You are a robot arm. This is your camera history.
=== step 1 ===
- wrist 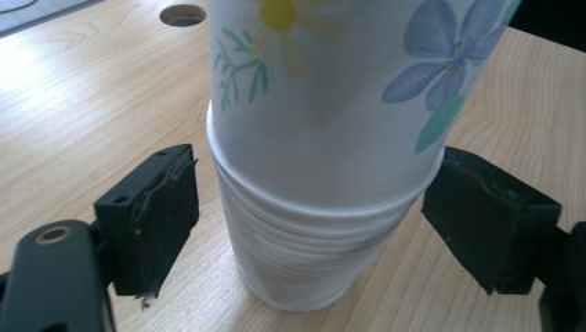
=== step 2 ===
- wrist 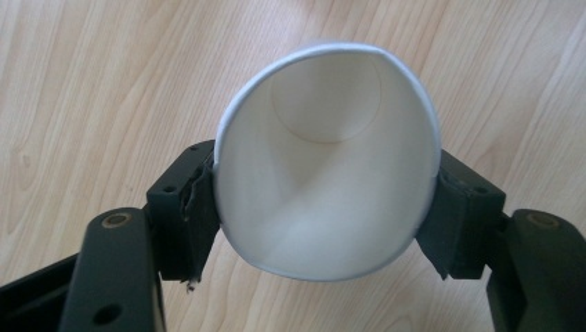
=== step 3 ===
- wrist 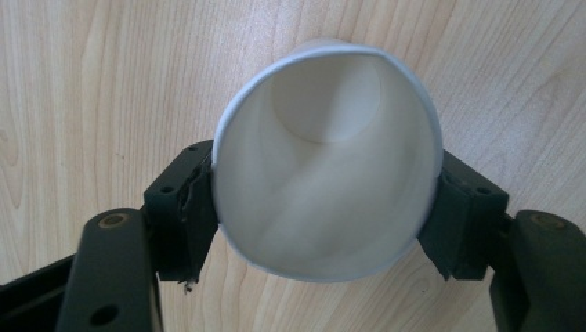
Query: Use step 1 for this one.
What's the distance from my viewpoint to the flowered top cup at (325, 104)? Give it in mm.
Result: Roughly 50 mm.
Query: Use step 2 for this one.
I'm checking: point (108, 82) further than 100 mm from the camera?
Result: yep
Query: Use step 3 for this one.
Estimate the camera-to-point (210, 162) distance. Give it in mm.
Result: Somewhere near 88 mm.
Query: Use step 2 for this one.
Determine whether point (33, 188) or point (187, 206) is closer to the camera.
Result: Looks like point (187, 206).
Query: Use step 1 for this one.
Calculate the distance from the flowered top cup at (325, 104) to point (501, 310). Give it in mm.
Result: My estimate is 183 mm.
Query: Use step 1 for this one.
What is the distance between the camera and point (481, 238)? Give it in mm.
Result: Approximately 76 mm.
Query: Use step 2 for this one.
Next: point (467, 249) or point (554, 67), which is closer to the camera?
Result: Looks like point (467, 249).
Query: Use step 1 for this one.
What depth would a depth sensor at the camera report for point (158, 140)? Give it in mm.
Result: That's 217 mm.
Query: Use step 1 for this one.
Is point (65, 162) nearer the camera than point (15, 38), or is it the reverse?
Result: Looks like point (65, 162).
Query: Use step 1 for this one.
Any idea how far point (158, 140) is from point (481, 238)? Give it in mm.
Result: roughly 206 mm
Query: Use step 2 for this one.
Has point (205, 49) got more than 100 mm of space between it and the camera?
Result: yep
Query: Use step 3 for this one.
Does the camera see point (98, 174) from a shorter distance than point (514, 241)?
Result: nope
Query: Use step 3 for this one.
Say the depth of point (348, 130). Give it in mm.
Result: Around 158 mm.
